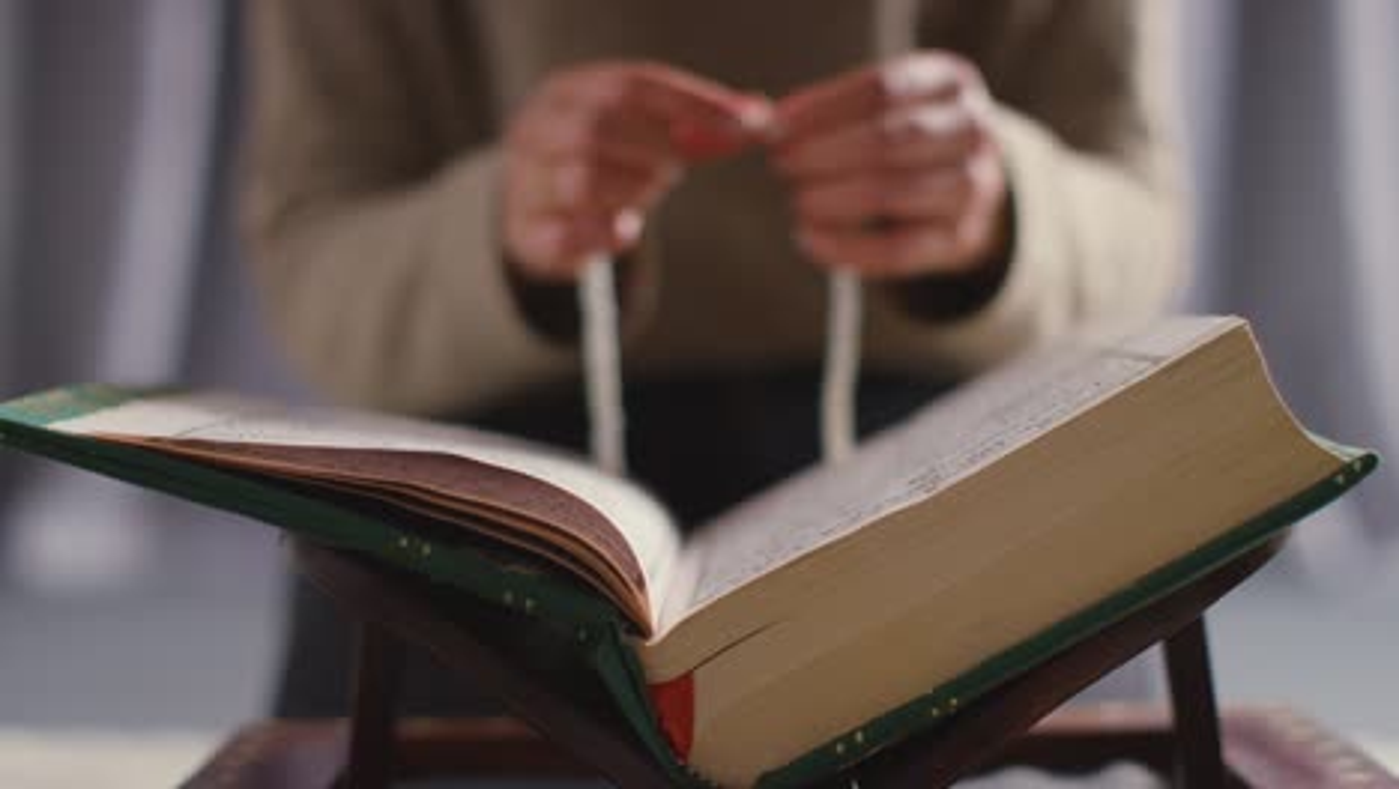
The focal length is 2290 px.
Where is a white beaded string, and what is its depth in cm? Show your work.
Position in the image: (611, 366)
Edges: (584, 366), (859, 366)
Span in the image = 859 - 584 = 275 px
Real span: about 11.0 cm
Depth = focal length * real span / span in the image = 2290 * 11.0 / 275 = 91.6 cm
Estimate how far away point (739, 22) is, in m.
1.047
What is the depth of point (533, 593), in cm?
55.1
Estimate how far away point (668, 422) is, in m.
1.035
